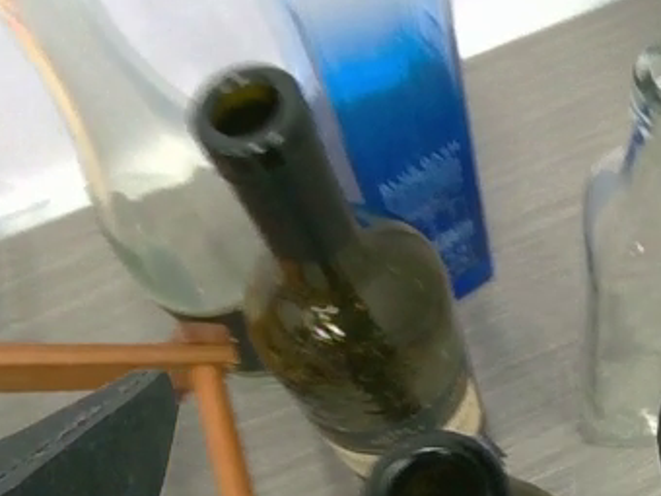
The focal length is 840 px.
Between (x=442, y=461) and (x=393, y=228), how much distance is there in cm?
13.9

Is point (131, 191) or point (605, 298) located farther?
point (131, 191)

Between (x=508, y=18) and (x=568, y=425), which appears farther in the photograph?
(x=508, y=18)

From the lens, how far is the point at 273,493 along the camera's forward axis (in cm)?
46.7

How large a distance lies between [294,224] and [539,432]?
26.1 centimetres

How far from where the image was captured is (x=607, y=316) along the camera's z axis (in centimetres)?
31.4

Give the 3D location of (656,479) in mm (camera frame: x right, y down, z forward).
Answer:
(170, 120, 416)

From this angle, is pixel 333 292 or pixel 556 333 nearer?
pixel 333 292

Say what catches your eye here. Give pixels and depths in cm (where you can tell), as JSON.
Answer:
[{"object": "blue bottle", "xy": [380, 69], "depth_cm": 32.3}, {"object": "long-necked clear bottle", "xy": [98, 144]}]

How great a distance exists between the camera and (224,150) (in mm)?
213

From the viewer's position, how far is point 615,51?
564 millimetres

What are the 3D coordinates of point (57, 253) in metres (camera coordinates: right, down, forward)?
(-0.184, 0.005, 0.597)

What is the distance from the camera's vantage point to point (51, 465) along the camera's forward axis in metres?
0.107

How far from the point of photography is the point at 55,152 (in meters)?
0.612

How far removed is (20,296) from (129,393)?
1.580 feet

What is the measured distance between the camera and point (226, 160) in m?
0.215

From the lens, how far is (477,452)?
0.157m
